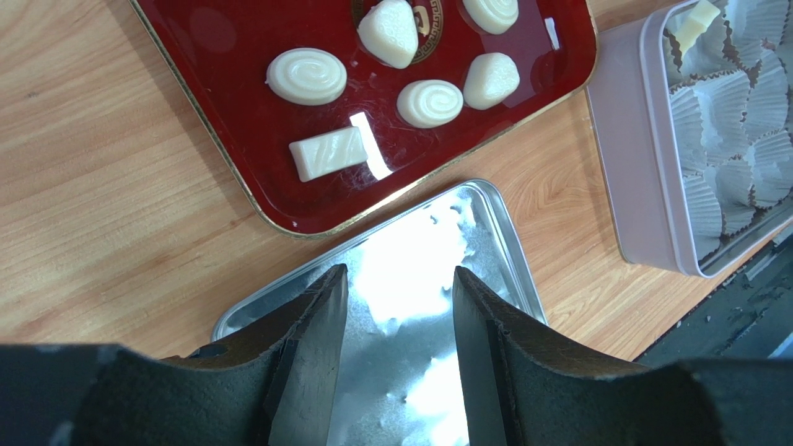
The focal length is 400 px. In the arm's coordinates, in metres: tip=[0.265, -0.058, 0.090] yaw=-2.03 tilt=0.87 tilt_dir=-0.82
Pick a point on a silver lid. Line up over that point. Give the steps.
Silver lid: at (419, 270)
Where the gripper would land: (344, 249)
Offset right in the image ~ 0.048 m
Offset up in the image ~ -0.015 m
Image right, in the arm's axes = (cos(yaw), sin(yaw)) = (cos(-2.03), sin(-2.03)) = (-0.443, -0.896)
Image up, in the arm's axes = (-sin(yaw), cos(yaw)) = (0.896, -0.443)
Move = offset right * image right + offset up * image up = 0.048 * (-0.443, -0.896) + (-0.015) * (0.896, -0.443) = (-0.035, -0.036) m
Target = tip + move = (0.265, -0.058) + (-0.035, -0.036) = (0.230, -0.094) m
Distance to move = sqrt((-0.035)**2 + (-0.036)**2) = 0.050 m
Lined up before moving (within 0.02 m)? 0.050 >= 0.02, so no
